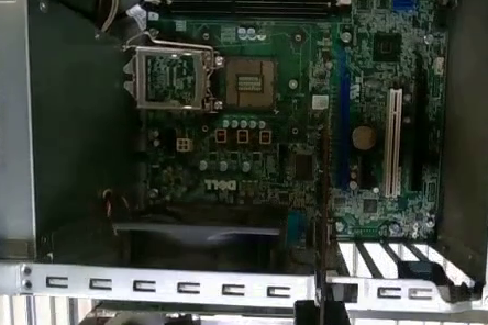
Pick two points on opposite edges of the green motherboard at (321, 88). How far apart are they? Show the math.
Real size ≈ 24.4 cm
Edges: (143, 86), (443, 91)
Size in pixels = sqrt((443 - 143)^2 + (91 - 86)^2) = 300 px
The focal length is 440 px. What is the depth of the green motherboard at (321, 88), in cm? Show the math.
Distance = focal length * real size / size in pixels = 440 * 24.4 / 300 = 35.8 cm
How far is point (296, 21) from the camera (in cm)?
35.0
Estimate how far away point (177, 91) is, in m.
0.359
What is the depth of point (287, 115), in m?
0.359
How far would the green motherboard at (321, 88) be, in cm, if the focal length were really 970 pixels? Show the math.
Distance = focal length * real size / size in pixels = 970 * 24.4 / 300 = 78.9 cm
